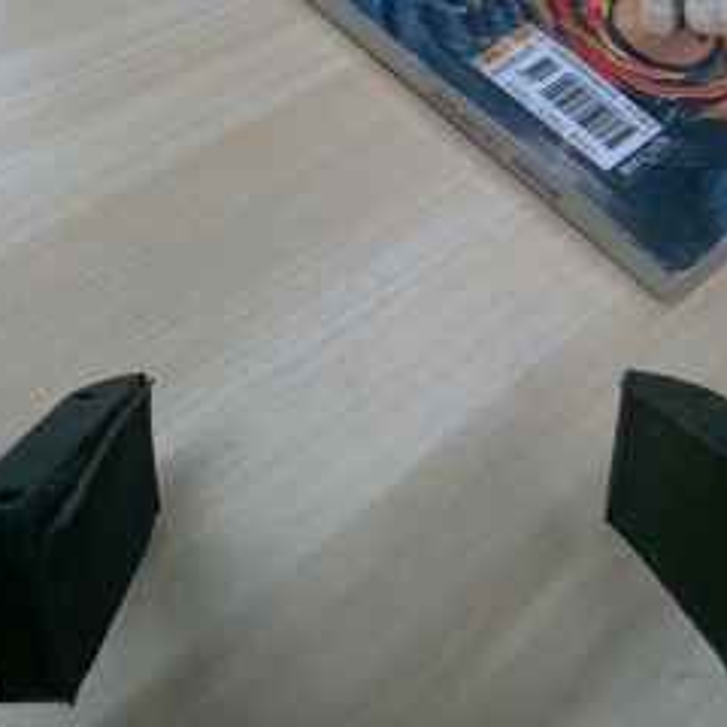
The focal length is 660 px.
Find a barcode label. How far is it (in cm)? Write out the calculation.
Position in the image: (528, 65)
Edges: (502, 42), (636, 151)
Size in pixels = √((636 − 502)² + (151 − 42)²) = 173 px
Real size ≈ 3.9 cm
Depth = focal length × real size ÷ size in pixels = 660 × 3.9 ÷ 173 = 14.9 cm
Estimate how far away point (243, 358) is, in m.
0.122
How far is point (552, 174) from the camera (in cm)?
13.5
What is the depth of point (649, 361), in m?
0.127
